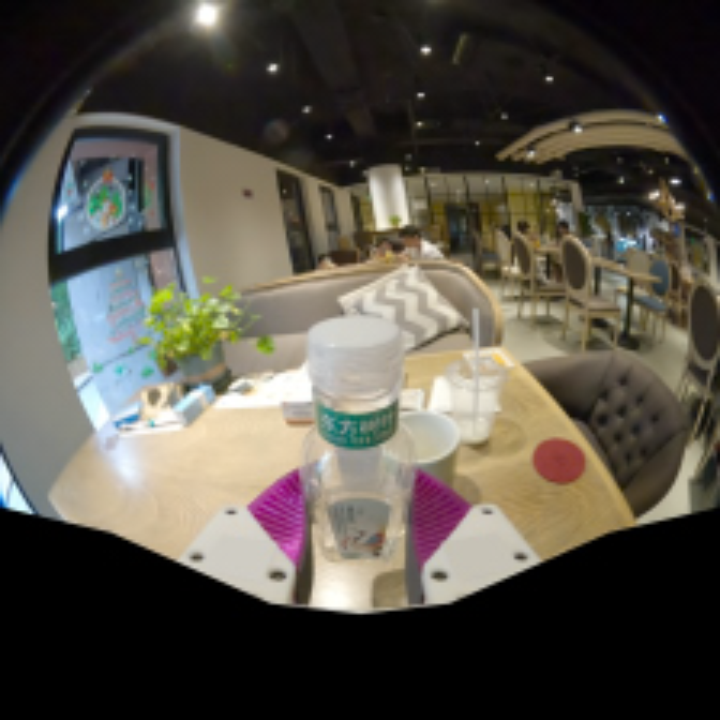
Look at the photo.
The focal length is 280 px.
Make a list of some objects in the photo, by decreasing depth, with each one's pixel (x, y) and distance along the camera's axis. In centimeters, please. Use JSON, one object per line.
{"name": "wooden dining chair", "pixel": [490, 258], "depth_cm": 526.1}
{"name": "white cylindrical lamp", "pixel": [387, 188], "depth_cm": 446.2}
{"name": "wooden dining chair", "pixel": [509, 268], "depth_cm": 320.9}
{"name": "wooden dining chair", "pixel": [535, 287], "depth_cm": 235.7}
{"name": "wooden dining chair", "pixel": [576, 261], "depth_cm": 158.6}
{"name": "beige sofa", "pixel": [290, 306], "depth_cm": 157.8}
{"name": "chevron pillow", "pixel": [406, 297], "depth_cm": 128.1}
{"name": "green potted plant", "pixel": [188, 332], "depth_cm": 55.6}
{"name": "clear plastic cup", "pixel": [474, 387], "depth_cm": 33.2}
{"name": "white cup", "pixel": [435, 435], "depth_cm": 31.2}
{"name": "red round coaster", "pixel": [557, 461], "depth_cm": 29.8}

